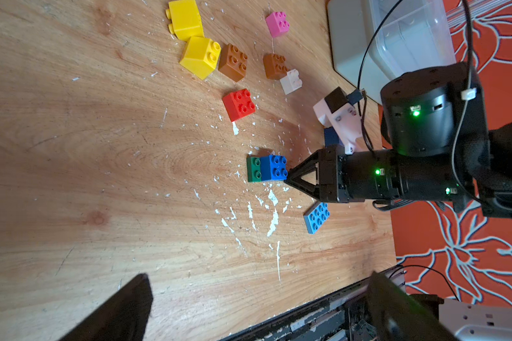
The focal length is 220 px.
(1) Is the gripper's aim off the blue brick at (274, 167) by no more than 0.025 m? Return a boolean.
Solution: False
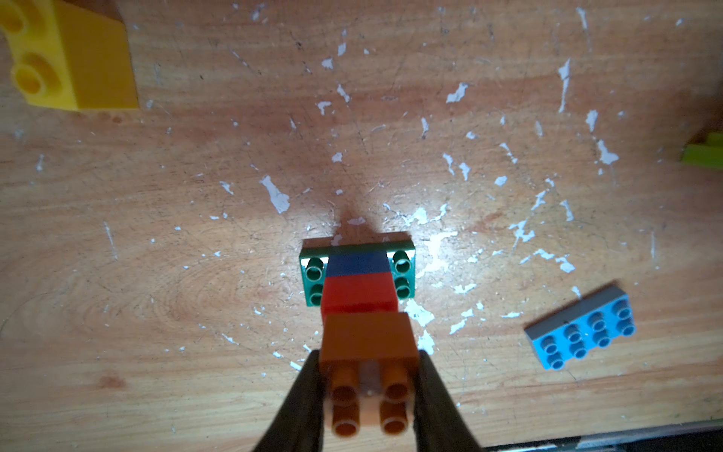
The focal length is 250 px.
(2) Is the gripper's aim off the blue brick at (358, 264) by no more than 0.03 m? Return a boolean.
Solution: True
